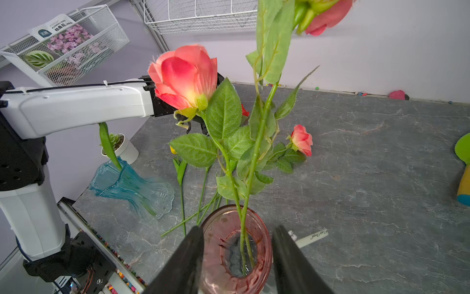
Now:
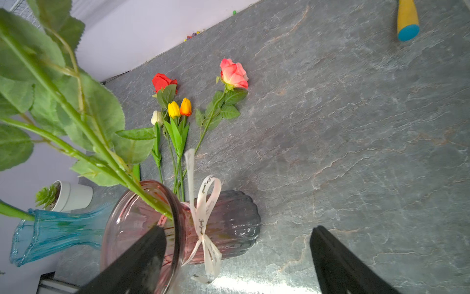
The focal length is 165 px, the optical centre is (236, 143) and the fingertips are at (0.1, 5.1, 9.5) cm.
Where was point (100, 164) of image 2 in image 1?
[235, 185]
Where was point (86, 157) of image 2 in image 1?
[232, 178]
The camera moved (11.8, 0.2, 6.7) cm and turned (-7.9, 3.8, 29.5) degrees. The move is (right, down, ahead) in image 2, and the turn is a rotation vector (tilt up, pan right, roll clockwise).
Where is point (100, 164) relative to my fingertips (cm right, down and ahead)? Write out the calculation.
Match in image 1: (235, 185)
Lens distortion: small
Without the rotation = (235, 185) rotated by (7.9, -3.8, -29.5) degrees = (239, 160)
Disparity in x = 239 - 100 = 139 px
Pixels from centre = 239 - 236 = 3 px
Depth = (focal length × move right - pixels from centre × move ahead) / disparity = (165 × 11.8 - 3 × 6.7) / 139 = (1947 - 20.1) / 139 = 1926.9 / 139 = 13.9 cm
Right of the camera = (x - centre x) × depth / focal length = (100 - 236) × 13.9 / 165 = -11.5 cm
Down from the camera = (y - centre y) × depth / focal length = (164 - 143) × 13.9 / 165 = 1.8 cm
From the fingertips = (right, down, depth) - fingertips = (-11.5, 1.8, 13.9) - (0.1, 5.1, 9.5) = (-11.6, -3.3, 4.4) cm
Between the fingers? no
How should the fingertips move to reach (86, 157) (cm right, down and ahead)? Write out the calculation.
Match in image 1: (232, 178)
Lens distortion: small
Without the rotation = (232, 178) rotated by (7.9, -3.8, -29.5) degrees = (233, 156)
Disparity in x = 233 - 86 = 147 px
Pixels from centre = 233 - 236 = -3 px
Depth = (focal length × move right - pixels from centre × move ahead) / disparity = (165 × 11.8 - (-3) × 6.7) / 147 = (1947 - (-20.1)) / 147 = 1967.1 / 147 = 13.4 cm
Right of the camera = (x - centre x) × depth / focal length = (86 - 236) × 13.4 / 165 = -12.2 cm
Down from the camera = (y - centre y) × depth / focal length = (157 - 143) × 13.4 / 165 = 1.1 cm
From the fingertips = (right, down, depth) - fingertips = (-12.2, 1.1, 13.4) - (0.1, 5.1, 9.5) = (-12.3, -4.0, 3.9) cm
Between the fingers? no
